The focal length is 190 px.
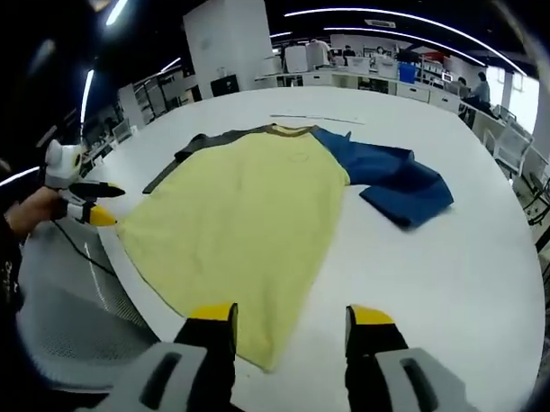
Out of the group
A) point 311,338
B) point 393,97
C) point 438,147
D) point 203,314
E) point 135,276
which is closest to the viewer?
point 203,314

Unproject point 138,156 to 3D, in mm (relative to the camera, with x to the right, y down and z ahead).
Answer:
(-578, -218, 629)

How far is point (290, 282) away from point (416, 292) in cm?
12.5

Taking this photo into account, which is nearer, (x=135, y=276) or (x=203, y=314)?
(x=203, y=314)

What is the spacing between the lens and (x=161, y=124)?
103.7 cm

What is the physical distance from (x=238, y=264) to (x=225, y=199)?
11.4 centimetres

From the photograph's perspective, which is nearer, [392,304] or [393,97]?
[392,304]

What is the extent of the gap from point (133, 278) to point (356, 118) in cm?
60.7

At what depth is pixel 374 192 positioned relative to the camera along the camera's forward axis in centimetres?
23.1

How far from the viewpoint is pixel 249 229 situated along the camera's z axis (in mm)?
224

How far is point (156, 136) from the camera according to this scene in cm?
79.7

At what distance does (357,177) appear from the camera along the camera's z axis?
0.255 metres

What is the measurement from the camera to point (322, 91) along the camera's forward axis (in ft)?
2.647

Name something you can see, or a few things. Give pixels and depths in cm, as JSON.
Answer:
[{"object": "blue sleeve", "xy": [395, 180], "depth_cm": 23.9}, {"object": "grey sleeve", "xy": [190, 147], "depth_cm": 44.5}]

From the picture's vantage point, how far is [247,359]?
118 mm

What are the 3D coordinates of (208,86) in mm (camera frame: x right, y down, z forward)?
(-1153, -2032, 2620)

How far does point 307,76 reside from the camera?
1.939m

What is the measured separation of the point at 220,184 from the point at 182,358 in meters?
0.278
